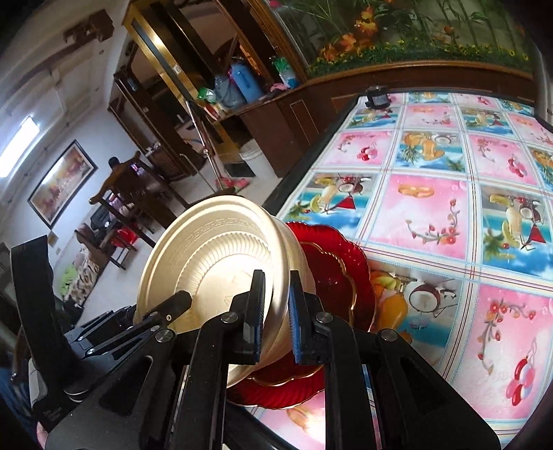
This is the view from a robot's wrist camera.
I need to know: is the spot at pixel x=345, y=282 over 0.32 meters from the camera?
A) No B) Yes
A)
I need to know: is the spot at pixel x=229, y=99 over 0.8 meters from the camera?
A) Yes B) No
A)
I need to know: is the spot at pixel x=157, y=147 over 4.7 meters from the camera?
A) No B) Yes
A)
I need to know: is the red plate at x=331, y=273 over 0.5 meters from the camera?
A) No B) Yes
A)
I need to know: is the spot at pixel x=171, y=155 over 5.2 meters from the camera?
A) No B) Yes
A)
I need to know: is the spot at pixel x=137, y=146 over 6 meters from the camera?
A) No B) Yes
A)
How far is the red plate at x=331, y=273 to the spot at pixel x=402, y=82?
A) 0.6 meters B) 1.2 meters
B)
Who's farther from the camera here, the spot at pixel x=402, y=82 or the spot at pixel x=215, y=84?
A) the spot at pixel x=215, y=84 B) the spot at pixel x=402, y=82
A)
